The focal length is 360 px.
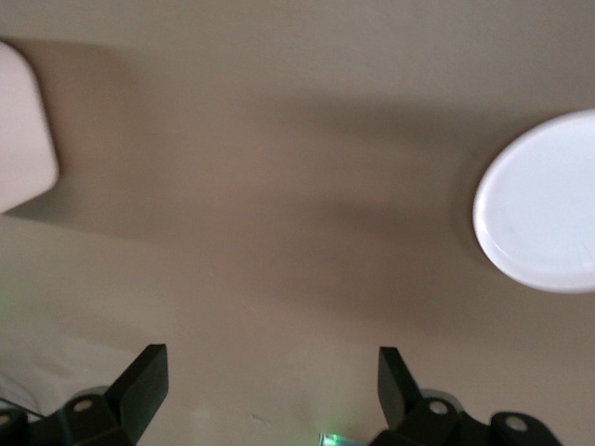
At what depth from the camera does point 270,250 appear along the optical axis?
1.550 feet

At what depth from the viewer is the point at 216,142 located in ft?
1.40

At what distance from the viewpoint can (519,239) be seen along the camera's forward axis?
0.39 meters

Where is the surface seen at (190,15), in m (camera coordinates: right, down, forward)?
(-0.115, -0.220, 0.375)

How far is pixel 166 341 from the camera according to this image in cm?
59.6

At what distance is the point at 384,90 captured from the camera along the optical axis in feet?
1.18

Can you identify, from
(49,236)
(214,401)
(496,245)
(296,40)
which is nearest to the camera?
(296,40)

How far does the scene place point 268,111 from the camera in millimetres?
397

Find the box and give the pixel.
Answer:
[23, 131]

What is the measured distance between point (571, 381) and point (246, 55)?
550 mm

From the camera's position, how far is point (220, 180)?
44.7cm

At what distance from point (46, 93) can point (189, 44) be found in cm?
21.5

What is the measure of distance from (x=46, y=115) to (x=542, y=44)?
1.862 ft

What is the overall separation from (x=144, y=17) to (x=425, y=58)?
0.980 feet

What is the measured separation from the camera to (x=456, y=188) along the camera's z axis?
384 millimetres

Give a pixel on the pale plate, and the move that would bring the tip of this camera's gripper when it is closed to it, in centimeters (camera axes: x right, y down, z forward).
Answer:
[545, 204], offset (26.3, -8.0, 20.3)

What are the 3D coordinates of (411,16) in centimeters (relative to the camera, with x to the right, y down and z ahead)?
(10.3, -19.2, 32.9)

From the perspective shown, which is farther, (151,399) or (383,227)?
(383,227)

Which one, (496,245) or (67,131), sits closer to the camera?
(496,245)
